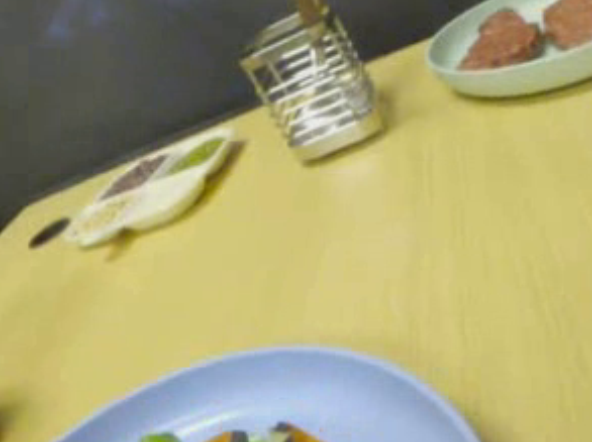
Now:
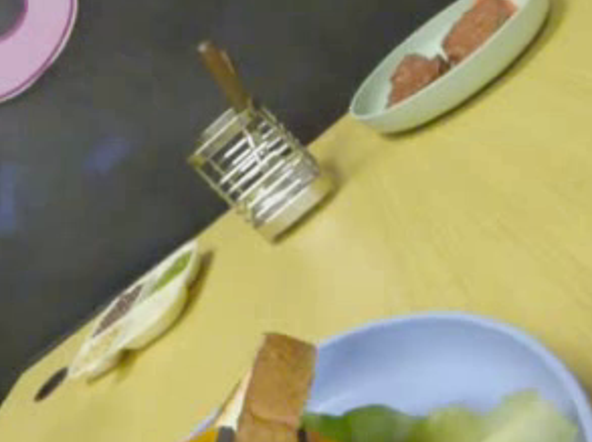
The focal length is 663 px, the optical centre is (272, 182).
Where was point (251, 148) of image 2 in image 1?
[311, 65]
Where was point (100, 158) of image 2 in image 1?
[162, 16]
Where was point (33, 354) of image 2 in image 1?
[41, 189]
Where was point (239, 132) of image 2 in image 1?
[304, 44]
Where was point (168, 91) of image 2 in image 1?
out of view
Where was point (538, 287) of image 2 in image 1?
[528, 359]
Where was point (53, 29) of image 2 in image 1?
out of view
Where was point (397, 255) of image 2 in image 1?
[412, 245]
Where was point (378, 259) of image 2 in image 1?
[393, 241]
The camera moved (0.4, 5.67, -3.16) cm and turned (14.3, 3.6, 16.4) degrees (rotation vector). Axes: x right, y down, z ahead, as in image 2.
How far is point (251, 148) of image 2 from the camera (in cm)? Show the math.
Match in image 1: (311, 65)
Lens distortion: too large to triangulate
Depth by eye ≈ 54.9 cm
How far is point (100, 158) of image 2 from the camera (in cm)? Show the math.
Match in image 1: (162, 16)
Lens distortion: too large to triangulate
Depth by eye ≈ 88.8 cm
